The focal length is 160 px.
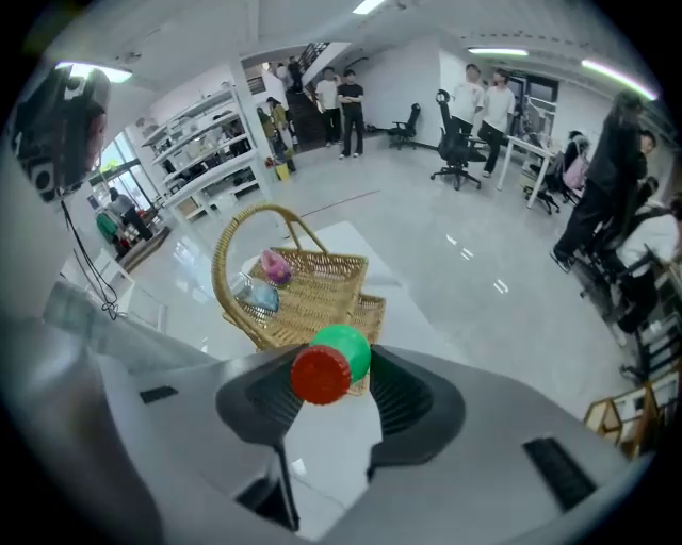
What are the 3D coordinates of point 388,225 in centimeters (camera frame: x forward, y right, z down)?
(133.2, 40.7, -38.3)

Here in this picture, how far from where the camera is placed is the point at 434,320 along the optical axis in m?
0.771

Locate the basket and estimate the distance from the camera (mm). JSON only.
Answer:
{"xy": [310, 303], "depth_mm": 235}

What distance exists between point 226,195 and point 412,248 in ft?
9.879

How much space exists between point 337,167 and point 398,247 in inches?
90.29

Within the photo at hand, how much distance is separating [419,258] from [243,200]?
2.865 meters

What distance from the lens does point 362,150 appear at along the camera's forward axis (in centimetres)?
299.0

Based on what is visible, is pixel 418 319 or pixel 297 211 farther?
pixel 297 211

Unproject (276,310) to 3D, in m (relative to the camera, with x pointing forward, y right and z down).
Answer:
(0.231, -0.099, 0.063)

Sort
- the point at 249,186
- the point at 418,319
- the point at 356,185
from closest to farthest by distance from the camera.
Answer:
1. the point at 418,319
2. the point at 356,185
3. the point at 249,186

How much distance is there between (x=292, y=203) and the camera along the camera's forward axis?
6.261ft

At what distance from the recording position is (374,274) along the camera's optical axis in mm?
491

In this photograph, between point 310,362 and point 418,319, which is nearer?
point 310,362

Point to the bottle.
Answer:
(343, 352)

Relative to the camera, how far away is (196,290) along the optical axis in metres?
1.210

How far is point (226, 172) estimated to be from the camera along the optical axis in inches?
34.21

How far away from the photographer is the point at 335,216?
60.60 inches

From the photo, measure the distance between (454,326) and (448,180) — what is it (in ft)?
6.738

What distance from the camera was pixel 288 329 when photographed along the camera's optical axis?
21.1 cm
